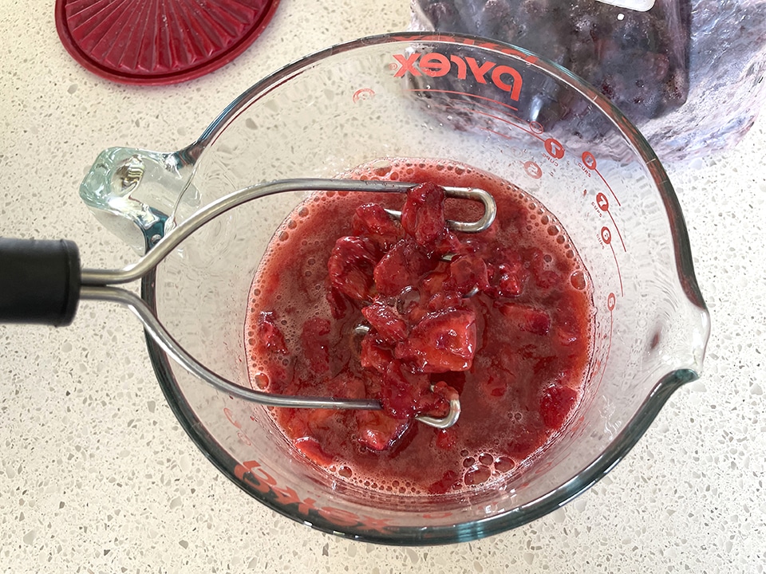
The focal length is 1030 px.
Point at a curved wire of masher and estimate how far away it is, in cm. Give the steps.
Pixel: (217, 207)
Edge pixels: (83, 296), (491, 223)
Apparent size = √((491 − 83)² + (296 − 223)²) = 414 px
Physical size ≈ 14.2 cm
Distance from the camera = focal length × physical size ÷ apparent size = 1030 × 14.2 ÷ 414 = 35.3 cm
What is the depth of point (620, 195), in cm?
40.8
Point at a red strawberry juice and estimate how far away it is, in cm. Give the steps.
Pixel: (422, 329)
Edge pixels: (250, 303), (590, 355)
Apparent size = √((590 − 250)² + (355 − 303)²) = 344 px
Physical size ≈ 13.6 cm
Distance from the camera = focal length × physical size ÷ apparent size = 1030 × 13.6 ÷ 344 = 40.7 cm
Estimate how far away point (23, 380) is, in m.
0.46
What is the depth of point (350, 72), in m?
0.42
